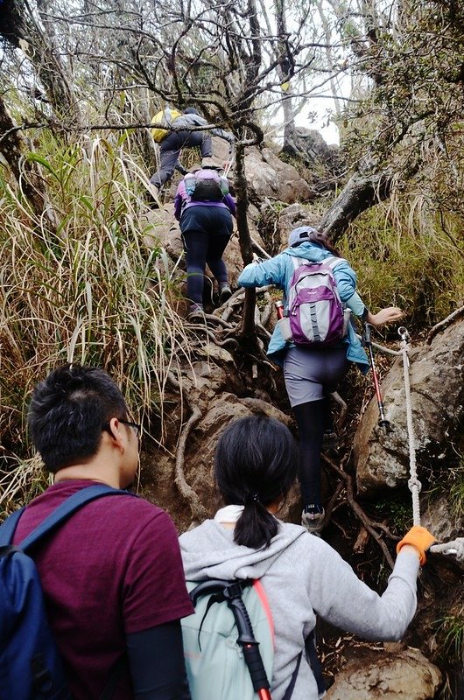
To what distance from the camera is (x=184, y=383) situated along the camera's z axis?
348 centimetres

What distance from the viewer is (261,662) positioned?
1180 millimetres

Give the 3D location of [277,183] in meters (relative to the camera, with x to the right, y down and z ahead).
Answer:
(0.63, -2.30, 7.16)

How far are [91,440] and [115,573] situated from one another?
35 centimetres

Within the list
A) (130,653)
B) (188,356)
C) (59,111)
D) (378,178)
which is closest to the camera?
(130,653)

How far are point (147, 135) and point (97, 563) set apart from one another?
225 inches

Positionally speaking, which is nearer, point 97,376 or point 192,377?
point 97,376

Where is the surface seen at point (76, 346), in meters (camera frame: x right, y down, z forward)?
(-0.90, -0.02, 3.02)

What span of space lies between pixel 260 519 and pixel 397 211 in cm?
444

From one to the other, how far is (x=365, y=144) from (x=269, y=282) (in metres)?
0.93

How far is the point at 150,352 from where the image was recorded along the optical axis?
10.8 feet

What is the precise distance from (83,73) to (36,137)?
176cm

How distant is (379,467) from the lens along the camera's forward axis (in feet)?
10.3

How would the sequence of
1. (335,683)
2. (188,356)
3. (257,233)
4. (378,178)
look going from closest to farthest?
(335,683), (188,356), (378,178), (257,233)

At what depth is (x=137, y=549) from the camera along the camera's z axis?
1040mm

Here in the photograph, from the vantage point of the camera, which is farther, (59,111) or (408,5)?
(59,111)

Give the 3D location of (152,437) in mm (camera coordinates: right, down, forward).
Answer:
(-490, 539, 3209)

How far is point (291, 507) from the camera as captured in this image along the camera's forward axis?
10.5ft

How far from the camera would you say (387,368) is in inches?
165

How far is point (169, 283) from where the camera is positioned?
3471 millimetres

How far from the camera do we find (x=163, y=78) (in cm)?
707

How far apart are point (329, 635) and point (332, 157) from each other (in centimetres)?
752

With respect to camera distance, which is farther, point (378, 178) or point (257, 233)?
point (257, 233)
